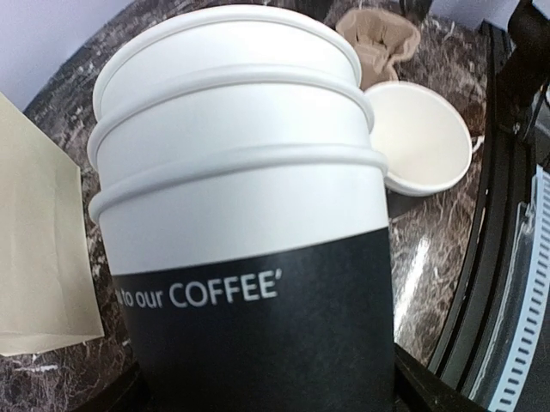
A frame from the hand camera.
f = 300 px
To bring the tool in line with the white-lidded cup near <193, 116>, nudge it left.
